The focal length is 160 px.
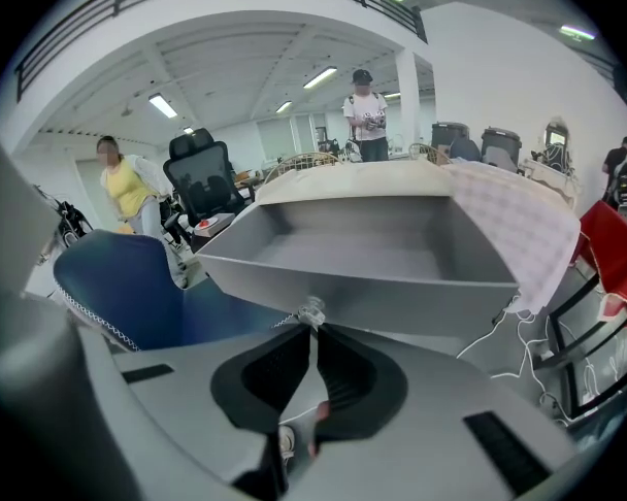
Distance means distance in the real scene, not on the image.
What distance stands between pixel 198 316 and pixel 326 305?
536mm

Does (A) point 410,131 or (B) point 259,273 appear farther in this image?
(A) point 410,131

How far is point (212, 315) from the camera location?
1.400 feet

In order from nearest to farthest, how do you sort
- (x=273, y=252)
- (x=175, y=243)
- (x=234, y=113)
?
(x=273, y=252) → (x=175, y=243) → (x=234, y=113)

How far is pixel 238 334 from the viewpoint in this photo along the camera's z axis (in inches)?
14.45

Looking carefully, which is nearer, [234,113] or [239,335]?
[239,335]

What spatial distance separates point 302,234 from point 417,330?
0.553 ft

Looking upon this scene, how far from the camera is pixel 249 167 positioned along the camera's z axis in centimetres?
520.7

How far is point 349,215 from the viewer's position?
0.18 metres

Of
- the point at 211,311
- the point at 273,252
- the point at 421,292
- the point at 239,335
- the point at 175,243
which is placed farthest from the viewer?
the point at 175,243

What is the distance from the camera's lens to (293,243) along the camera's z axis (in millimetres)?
199

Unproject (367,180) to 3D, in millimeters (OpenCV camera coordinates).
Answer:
(65, -83, 172)

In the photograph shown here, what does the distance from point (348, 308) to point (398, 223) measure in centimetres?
12.3

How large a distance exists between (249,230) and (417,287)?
0.18m

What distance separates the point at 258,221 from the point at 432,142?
10.560 feet

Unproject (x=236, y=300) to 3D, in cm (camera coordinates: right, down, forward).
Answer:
(-24.8, 16.2, 46.3)

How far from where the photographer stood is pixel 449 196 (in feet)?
0.44

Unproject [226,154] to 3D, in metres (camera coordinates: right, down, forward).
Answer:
(-0.700, -0.772, 1.042)

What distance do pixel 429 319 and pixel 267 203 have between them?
20.8 centimetres

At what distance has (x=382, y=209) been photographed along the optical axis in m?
0.17

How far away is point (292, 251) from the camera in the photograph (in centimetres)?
18.8

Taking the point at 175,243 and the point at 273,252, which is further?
the point at 175,243

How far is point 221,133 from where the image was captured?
13.840 feet
